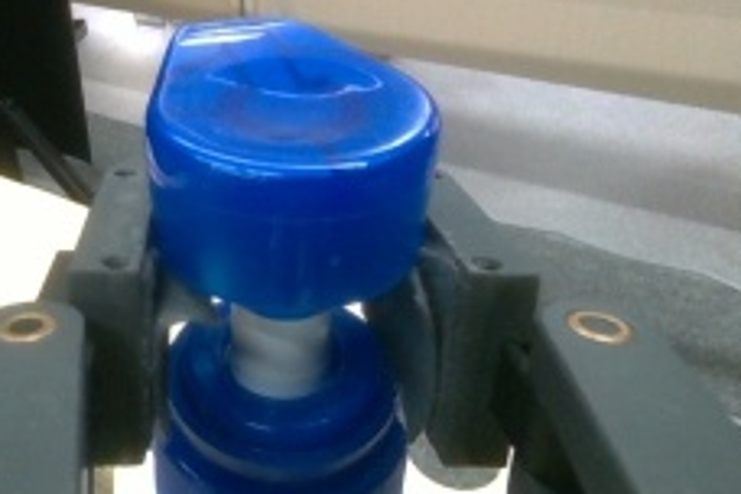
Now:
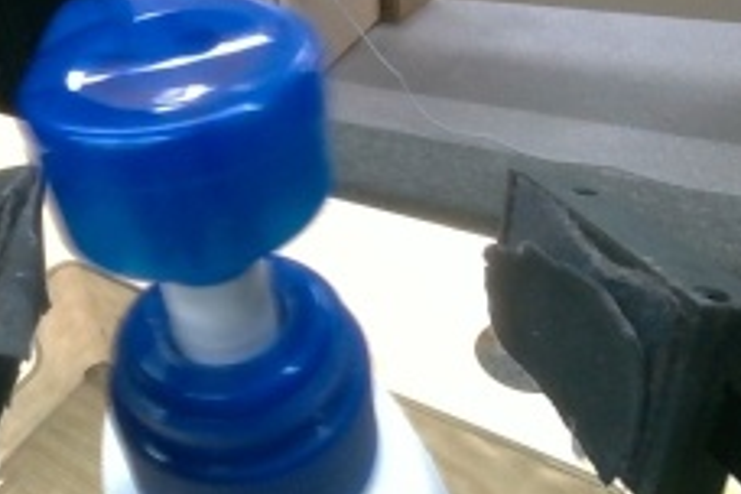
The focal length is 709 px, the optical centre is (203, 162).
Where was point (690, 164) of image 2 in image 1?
[630, 233]
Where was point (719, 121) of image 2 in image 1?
[659, 193]
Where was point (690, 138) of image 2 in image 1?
[631, 207]
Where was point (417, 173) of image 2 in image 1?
hidden
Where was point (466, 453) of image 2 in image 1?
out of view
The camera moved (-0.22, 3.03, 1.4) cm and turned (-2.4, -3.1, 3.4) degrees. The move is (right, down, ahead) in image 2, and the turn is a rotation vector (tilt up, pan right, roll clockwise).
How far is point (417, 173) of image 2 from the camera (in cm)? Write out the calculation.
Same point in image 1: hidden, so can't triangulate
Depth by eye: about 154.1 cm
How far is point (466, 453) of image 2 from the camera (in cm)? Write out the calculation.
Same point in image 1: out of view, so can't triangulate
Depth by eye: about 25.9 cm
